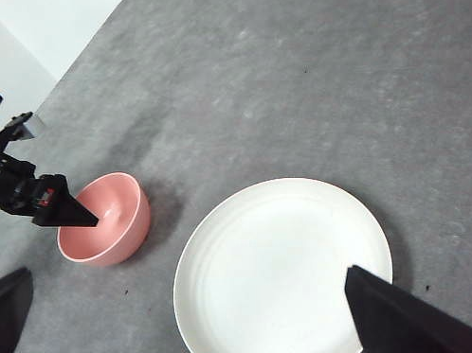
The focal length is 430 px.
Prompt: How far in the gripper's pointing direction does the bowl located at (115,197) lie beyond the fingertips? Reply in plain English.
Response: About 0.408 m along the axis.

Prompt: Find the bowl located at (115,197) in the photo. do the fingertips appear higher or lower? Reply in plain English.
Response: The fingertips are lower in the photo.

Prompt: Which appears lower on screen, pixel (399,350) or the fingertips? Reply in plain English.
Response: Pixel (399,350) is lower in the shot.

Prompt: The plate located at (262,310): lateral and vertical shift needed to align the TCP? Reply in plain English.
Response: Adjust 0.066 m right and 0.181 m down.

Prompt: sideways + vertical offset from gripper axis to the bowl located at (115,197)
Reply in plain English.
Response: Move the gripper 0.096 m left and 0.154 m down.

